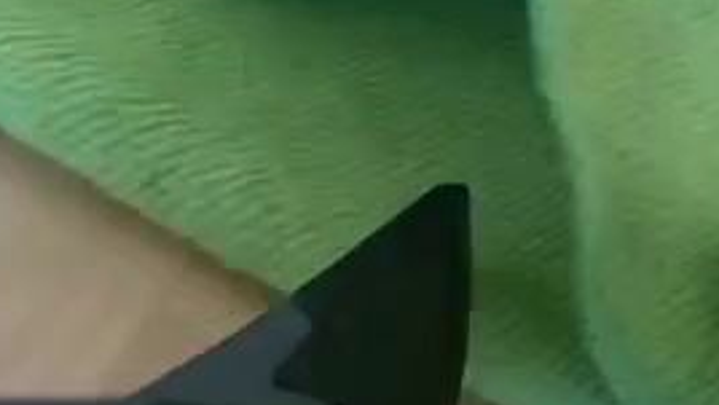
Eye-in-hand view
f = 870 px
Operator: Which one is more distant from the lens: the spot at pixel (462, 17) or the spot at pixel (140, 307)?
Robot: The spot at pixel (462, 17)
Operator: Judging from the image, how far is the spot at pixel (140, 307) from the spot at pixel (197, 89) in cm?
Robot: 3.3 cm
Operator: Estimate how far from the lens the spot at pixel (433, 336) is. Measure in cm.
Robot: 8.8 cm
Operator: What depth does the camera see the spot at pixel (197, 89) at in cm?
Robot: 13.7 cm
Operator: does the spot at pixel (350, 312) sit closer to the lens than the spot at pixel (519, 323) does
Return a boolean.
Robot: True
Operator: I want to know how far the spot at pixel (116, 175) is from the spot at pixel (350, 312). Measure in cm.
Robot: 6.4 cm
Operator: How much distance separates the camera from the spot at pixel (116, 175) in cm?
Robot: 13.0 cm
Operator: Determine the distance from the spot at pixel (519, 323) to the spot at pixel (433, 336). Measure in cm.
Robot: 3.6 cm
